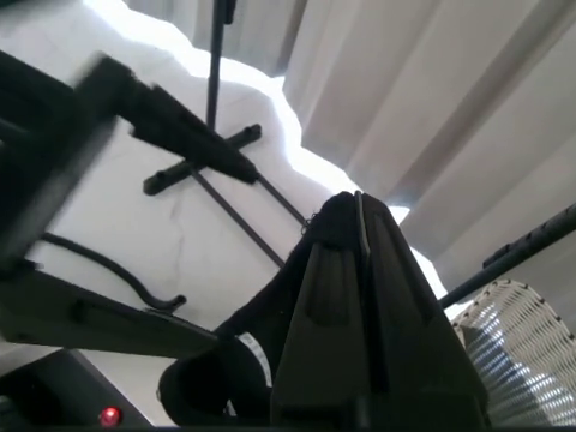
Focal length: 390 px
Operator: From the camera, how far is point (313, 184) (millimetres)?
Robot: I'd say 1209 millimetres.
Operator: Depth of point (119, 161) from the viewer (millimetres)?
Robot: Somewhere near 1080 millimetres.
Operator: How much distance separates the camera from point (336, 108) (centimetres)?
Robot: Point (336, 108) sits about 115.0 centimetres away.
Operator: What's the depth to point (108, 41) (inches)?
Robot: 52.0 inches.
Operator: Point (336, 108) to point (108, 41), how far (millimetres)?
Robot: My estimate is 799 millimetres.
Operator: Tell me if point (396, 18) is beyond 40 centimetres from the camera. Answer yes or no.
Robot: yes
